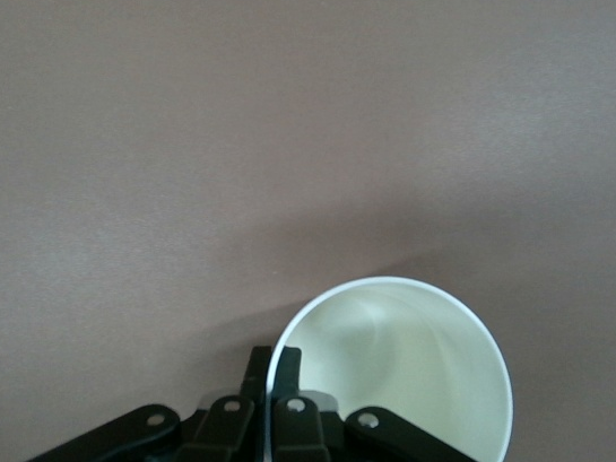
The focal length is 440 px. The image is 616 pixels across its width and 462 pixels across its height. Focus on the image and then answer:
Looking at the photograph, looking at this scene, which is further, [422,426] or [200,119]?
[200,119]

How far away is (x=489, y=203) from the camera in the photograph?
22.0 cm

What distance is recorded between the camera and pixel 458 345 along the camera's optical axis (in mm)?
158

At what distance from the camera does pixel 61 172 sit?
209 millimetres

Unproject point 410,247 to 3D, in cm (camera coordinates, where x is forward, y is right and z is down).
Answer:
(21.7, 5.1, 0.8)

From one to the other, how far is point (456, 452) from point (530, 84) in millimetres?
194

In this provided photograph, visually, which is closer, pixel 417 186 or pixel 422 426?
pixel 422 426

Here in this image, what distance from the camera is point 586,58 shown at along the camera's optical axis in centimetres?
22.6

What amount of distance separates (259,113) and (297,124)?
0.020 meters

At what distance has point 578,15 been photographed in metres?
0.227

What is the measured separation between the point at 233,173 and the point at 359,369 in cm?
11.2

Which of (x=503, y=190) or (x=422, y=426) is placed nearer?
(x=422, y=426)

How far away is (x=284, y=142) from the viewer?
0.708ft

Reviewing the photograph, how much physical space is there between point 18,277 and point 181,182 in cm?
9.0

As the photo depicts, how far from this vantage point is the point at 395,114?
0.719 feet

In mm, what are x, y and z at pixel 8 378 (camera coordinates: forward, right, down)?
(205, -142, 70)

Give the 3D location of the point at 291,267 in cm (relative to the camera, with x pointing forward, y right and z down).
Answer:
(21.4, -0.8, 1.8)

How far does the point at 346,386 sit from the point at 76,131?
7.05 inches

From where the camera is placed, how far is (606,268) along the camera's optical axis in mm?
223

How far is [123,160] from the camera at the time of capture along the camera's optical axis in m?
0.211

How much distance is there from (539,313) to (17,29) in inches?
11.61
